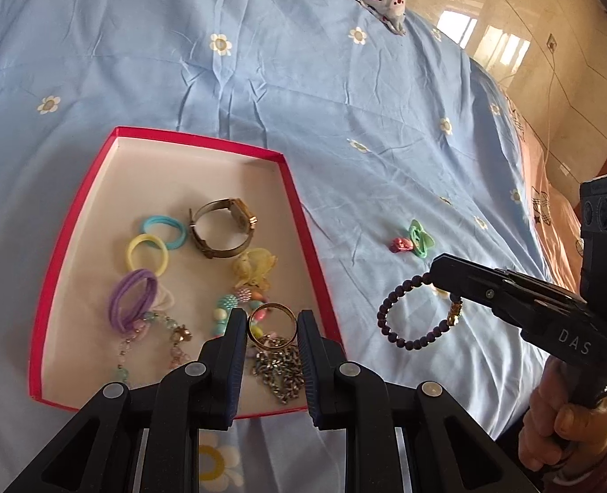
* **depth of point column 284, row 432 (cm):** 16
* **depth of point column 384, row 180 (cm):** 43
* **depth of point column 212, row 269 (cm):** 22
* **depth of point column 348, row 55 (cm):** 50
* **depth of point column 69, row 344 (cm):** 13
* **depth of point column 200, row 95 (cm):** 40
* **depth reading for point column 363, row 43 (cm):** 50
